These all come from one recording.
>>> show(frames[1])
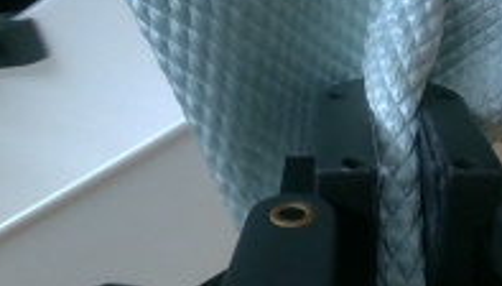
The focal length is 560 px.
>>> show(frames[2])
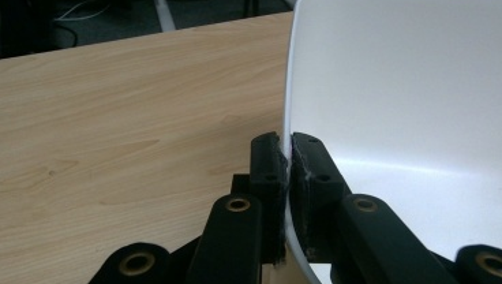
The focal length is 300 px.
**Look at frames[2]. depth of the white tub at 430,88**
0.222 m.

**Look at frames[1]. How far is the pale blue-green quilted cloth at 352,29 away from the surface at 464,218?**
0.048 m.

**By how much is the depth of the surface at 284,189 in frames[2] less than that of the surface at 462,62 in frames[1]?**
0.032 m.

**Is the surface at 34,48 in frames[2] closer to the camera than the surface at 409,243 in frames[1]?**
No.

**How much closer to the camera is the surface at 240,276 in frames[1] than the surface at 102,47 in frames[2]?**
0.329 m.

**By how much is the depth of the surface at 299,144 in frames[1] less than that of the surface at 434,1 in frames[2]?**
0.085 m.

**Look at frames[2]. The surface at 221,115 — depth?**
0.308 m.

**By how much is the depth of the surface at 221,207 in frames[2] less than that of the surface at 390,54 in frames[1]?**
0.022 m.

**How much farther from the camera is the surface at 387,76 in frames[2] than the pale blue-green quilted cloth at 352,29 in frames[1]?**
0.113 m.

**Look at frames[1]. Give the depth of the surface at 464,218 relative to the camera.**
0.073 m.

